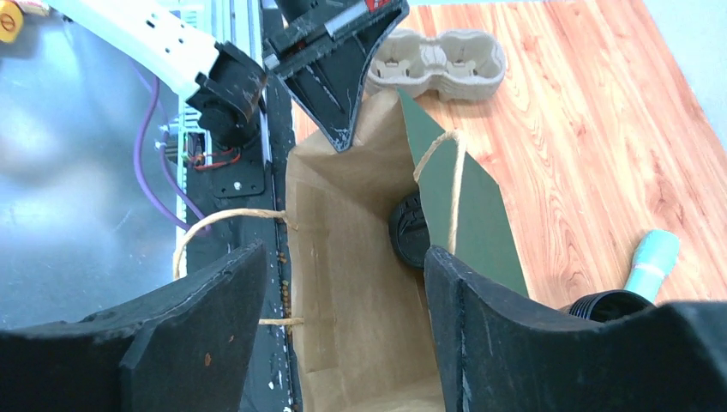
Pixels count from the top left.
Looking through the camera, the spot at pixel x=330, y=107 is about 28.2 centimetres away.
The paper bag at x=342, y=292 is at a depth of 33.1 centimetres.
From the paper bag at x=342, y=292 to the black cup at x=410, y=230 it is 12.1 centimetres.
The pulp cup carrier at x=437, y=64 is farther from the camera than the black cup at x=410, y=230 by 10.8 centimetres.
